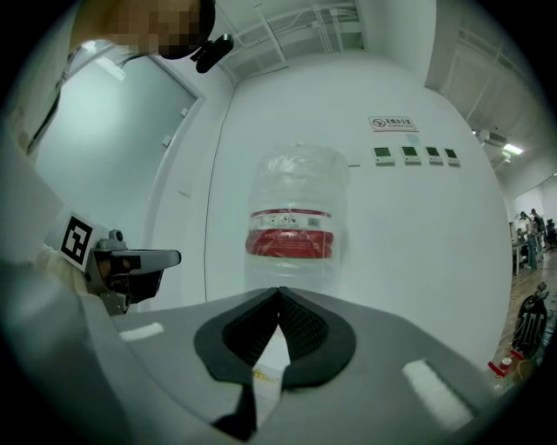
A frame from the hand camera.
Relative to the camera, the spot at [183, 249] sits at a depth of 30 in.
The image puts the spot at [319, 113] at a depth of 25 in.
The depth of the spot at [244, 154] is 30 in.
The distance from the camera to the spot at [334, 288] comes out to 11 in.
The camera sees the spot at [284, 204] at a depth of 11 in.
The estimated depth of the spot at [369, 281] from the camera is 15 in.
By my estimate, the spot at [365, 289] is 15 in from the camera.
